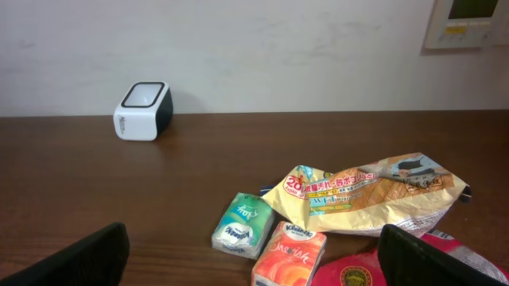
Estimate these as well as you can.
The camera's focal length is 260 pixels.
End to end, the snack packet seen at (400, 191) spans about 172 mm.
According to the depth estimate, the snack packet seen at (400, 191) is 218 mm from the camera.
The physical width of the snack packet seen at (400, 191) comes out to 67 mm.
